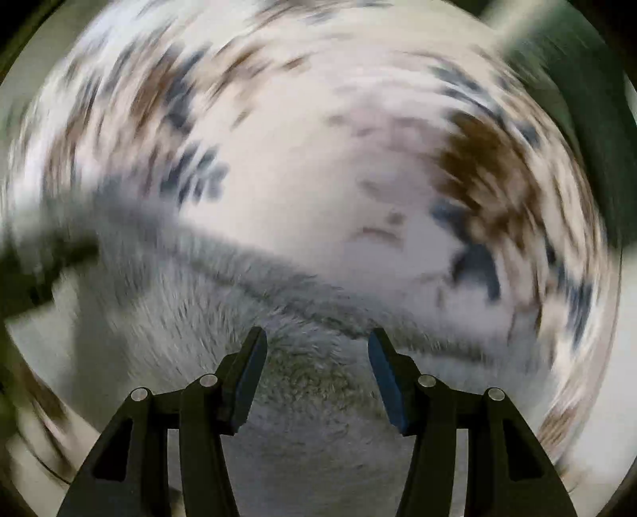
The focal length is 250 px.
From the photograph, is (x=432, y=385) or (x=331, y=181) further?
(x=331, y=181)

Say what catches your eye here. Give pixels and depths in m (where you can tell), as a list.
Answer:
- flower sheet [319, 167]: 0.141 m
- pants [222, 318]

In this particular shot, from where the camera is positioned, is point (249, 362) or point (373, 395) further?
point (373, 395)

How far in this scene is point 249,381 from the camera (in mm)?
87

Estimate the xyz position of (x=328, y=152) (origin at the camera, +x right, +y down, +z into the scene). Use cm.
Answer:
(0.8, -7.4, 14.0)

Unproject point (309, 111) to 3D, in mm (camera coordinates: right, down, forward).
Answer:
(-4, -108, 141)

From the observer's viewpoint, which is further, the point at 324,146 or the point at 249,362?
the point at 324,146

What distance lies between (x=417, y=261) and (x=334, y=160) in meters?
0.078

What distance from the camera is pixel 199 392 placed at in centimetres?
6.9

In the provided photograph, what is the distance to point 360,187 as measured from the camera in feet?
0.458

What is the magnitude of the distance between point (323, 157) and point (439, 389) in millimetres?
135

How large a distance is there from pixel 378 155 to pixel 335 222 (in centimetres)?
5.1

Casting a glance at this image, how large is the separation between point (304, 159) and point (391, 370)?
0.124 m

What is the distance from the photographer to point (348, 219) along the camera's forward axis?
0.461 ft

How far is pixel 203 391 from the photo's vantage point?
0.070 m

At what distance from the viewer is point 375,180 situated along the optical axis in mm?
139

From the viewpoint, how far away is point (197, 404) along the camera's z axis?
0.064m

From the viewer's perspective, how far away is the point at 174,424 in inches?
2.52
